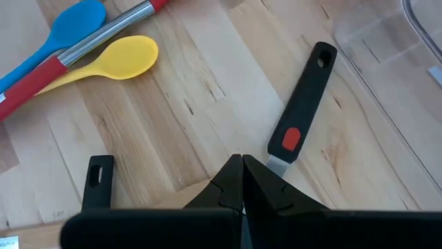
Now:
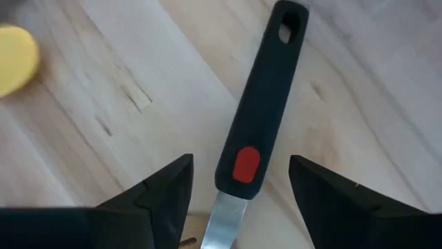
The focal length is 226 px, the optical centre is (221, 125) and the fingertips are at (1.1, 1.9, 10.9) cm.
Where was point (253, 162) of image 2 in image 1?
[296, 137]
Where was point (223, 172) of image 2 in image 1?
[276, 141]
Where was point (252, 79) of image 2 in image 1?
[298, 87]
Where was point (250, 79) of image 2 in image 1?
[297, 87]
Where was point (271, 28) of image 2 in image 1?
[312, 58]
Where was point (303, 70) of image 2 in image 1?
[329, 88]
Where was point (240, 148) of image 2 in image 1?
[288, 128]
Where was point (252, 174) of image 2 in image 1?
[294, 145]
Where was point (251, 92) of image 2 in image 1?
[298, 94]
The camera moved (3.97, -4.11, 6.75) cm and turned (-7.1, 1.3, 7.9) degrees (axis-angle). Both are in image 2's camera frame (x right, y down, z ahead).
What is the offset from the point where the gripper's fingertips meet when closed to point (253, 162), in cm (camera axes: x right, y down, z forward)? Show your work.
Same point in image 1: (296, 137)
Lens distortion: small
Corrected for the turn = (296, 137) rotated by (7.1, -1.3, -7.9) degrees = (290, 99)
Shift in y = 99 - 162 = -63 px
Pixels from centre = 99 - 125 = -26 px
Depth = (focal length * move down - pixels from centre * move ahead) / shift = (226 * (-4.11) - (-26) * 6.75) / (-63) = (-928.86 - (-175.5)) / (-63) = -753.36 / (-63) = 12.0 cm
Right of the camera = (x - centre x) * depth / focal length = (253 - 221) * 12.0 / 226 = 1.7 cm
Down from the camera = (y - centre y) * depth / focal length = (162 - 125) * 12.0 / 226 = 2.0 cm
Offset = (right, down, depth) - fingertips = (1.7, 2.0, 12.0) - (1.1, 1.9, 10.9) = (0.6, 0.1, 1.1) cm
Is that point where the fingertips would close? maybe
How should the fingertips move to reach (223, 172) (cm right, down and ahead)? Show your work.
Same point in image 1: (276, 141)
Lens distortion: small
Corrected for the turn = (276, 141) rotated by (7.1, -1.3, -7.9) degrees = (270, 106)
Shift in y = 106 - 172 = -66 px
Pixels from centre = 106 - 125 = -19 px
Depth = (focal length * move down - pixels from centre * move ahead) / shift = (226 * (-4.11) - (-19) * 6.75) / (-66) = (-928.86 - (-128.25)) / (-66) = -800.61 / (-66) = 12.1 cm
Right of the camera = (x - centre x) * depth / focal length = (223 - 221) * 12.1 / 226 = 0.1 cm
Down from the camera = (y - centre y) * depth / focal length = (172 - 125) * 12.1 / 226 = 2.5 cm
Offset = (right, down, depth) - fingertips = (0.1, 2.5, 12.1) - (1.1, 1.9, 10.9) = (-1.0, 0.6, 1.2) cm
Is that point where the fingertips would close? maybe
